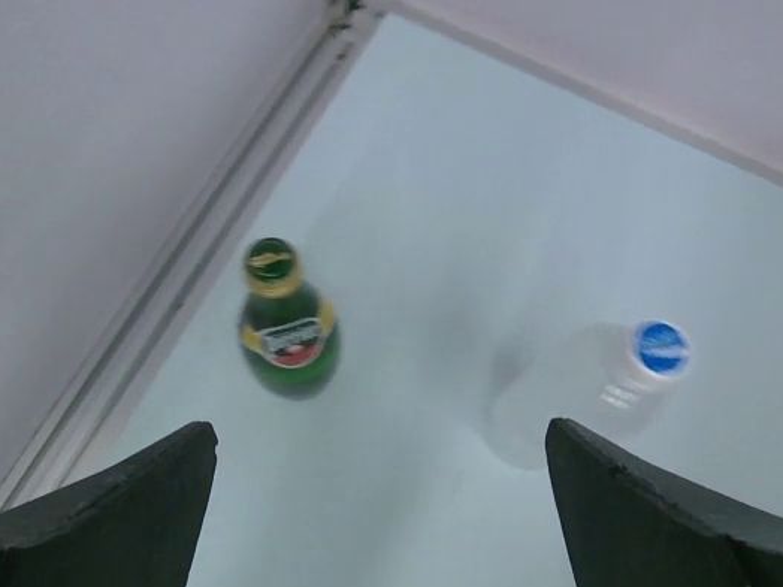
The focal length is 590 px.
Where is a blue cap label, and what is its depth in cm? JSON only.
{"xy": [661, 347], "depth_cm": 26.1}
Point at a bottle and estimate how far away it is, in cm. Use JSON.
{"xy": [289, 335], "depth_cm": 33.3}
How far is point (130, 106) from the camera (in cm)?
38.0
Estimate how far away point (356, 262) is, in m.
0.48
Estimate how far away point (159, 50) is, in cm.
37.8
